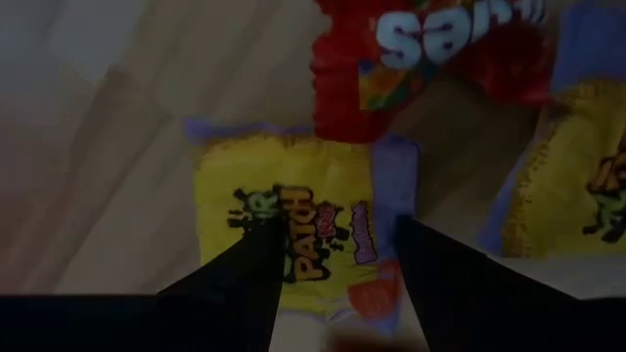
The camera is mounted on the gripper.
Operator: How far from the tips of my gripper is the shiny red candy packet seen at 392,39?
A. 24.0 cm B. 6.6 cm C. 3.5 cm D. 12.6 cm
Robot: B. 6.6 cm
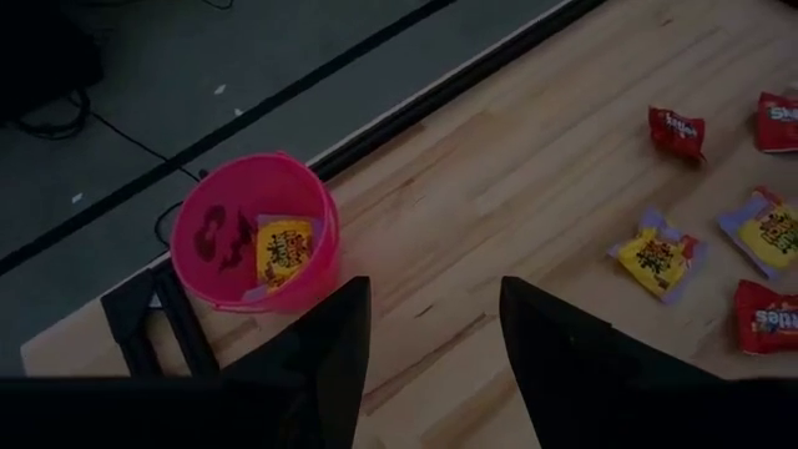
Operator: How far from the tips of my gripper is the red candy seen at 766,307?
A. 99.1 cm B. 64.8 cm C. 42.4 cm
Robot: C. 42.4 cm
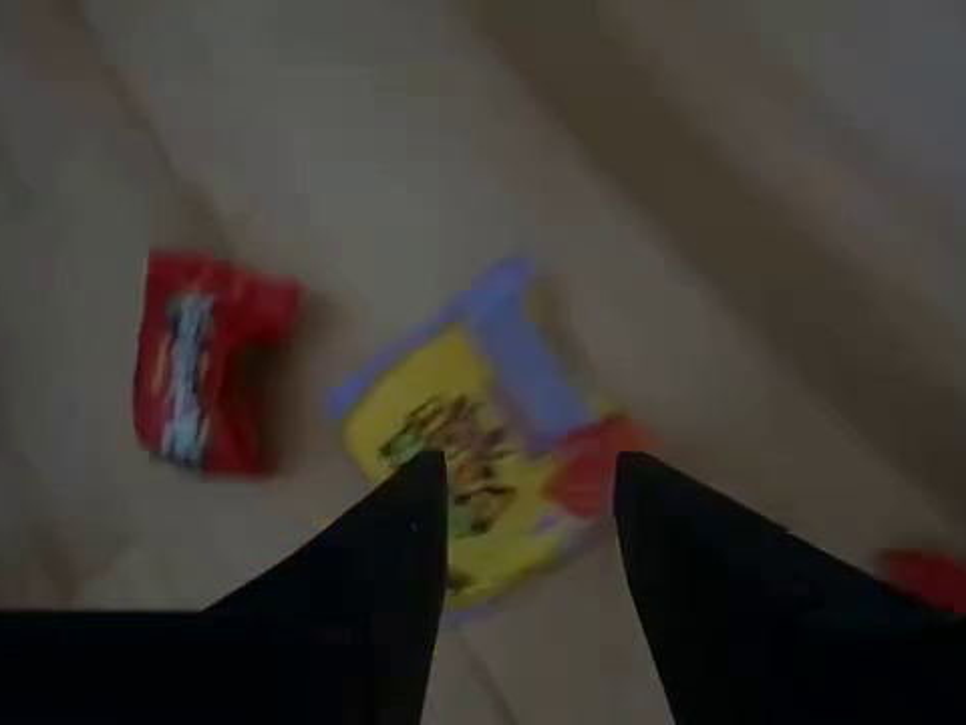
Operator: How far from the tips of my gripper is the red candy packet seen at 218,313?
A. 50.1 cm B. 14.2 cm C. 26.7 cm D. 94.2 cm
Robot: B. 14.2 cm
